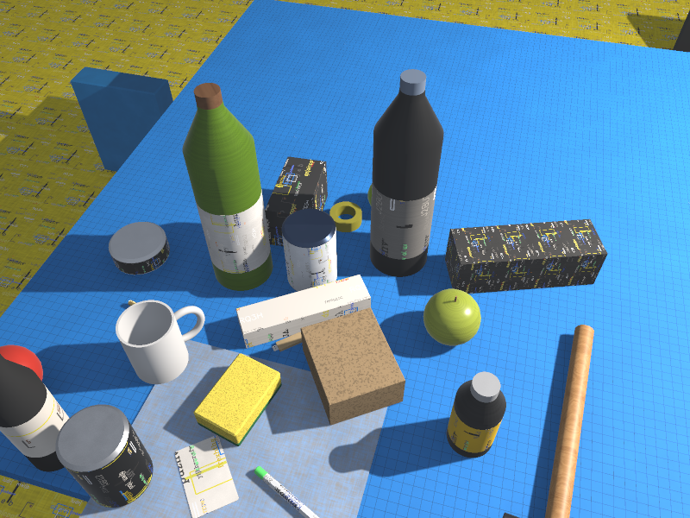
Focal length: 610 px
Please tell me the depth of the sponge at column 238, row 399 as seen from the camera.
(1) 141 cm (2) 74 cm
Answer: 2
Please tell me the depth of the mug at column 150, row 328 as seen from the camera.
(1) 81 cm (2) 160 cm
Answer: 1
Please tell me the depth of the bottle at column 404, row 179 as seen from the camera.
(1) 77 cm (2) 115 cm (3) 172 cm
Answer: 1
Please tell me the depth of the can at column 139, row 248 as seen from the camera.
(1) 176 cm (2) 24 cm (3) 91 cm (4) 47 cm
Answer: 3
